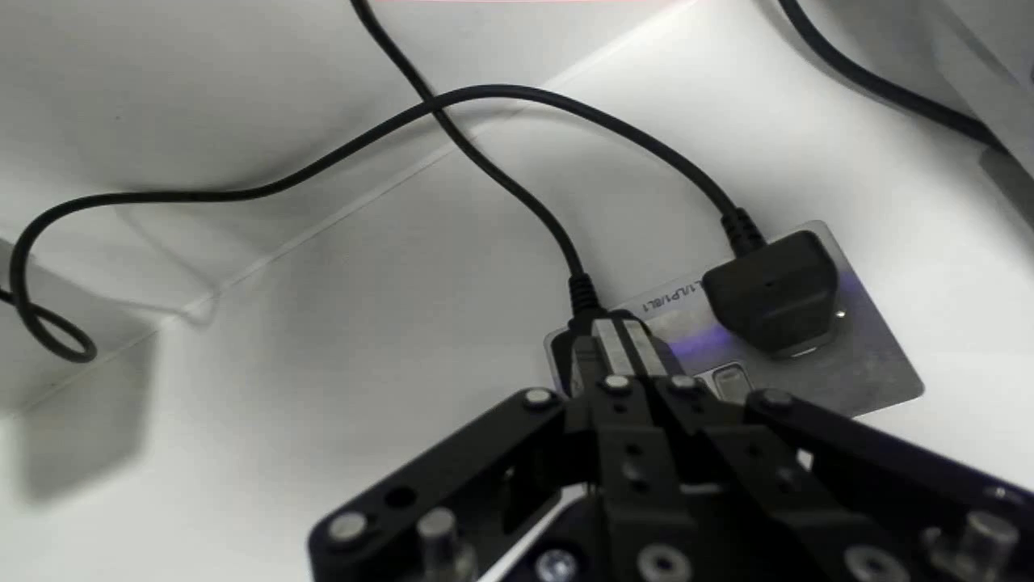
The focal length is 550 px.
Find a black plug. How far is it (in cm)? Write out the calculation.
Location: (770, 289)
Endpoints: (750, 345), (803, 231)
Apparent span = √((803 - 750)² + (345 - 231)²) = 126 px
Actual span ≈ 5.2 cm
Depth = focal length · actual span / apparent span = 550 · 5.2 / 126 = 22.7 cm
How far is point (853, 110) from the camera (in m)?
0.26
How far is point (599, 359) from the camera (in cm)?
14.5
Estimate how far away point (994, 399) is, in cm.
20.3
